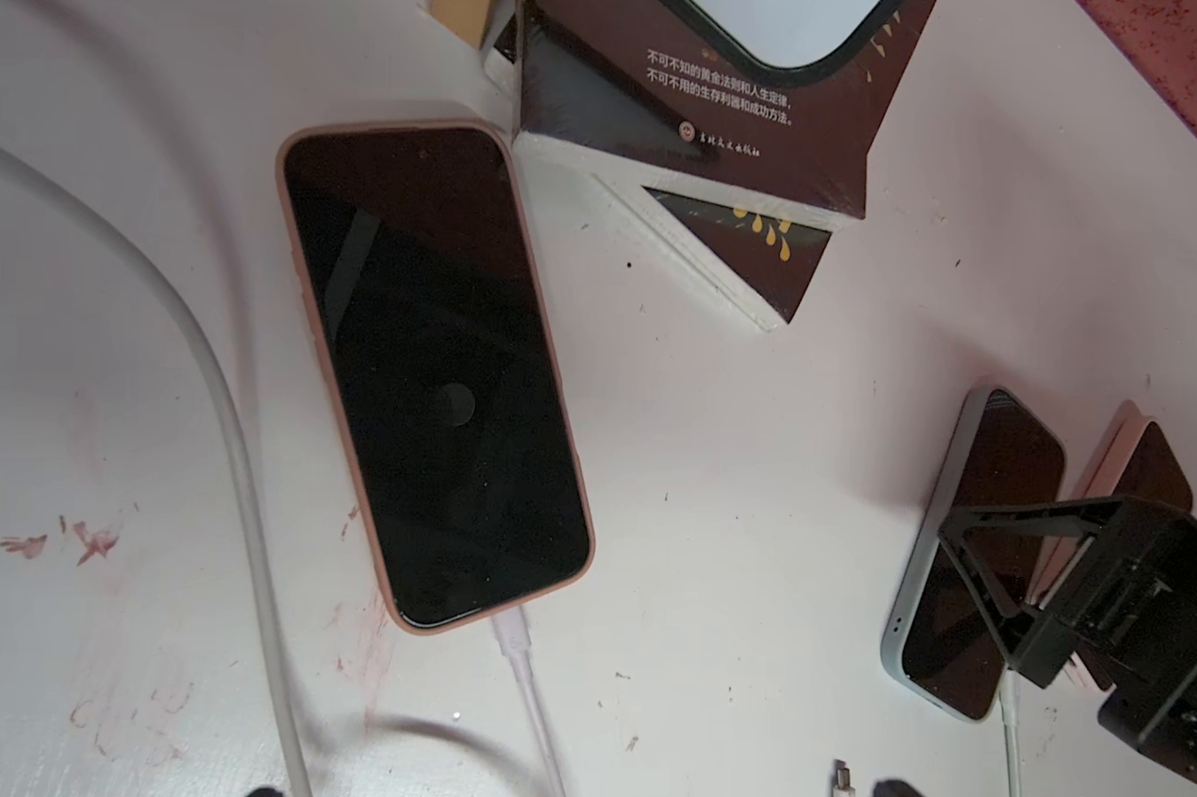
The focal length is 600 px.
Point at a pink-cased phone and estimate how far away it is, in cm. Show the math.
Position in the image: (434, 378)
Edges: (331, 389), (551, 340)
Span in pixels = √((551 − 331)² + (389 − 340)²) = 225 px
Actual span ≈ 7.3 cm
Distance from the camera = focal length × actual span ÷ span in pixels = 600 × 7.3 ÷ 225 = 19.5 cm
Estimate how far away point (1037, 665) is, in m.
0.21
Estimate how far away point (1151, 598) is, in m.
0.20
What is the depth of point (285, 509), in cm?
18.4
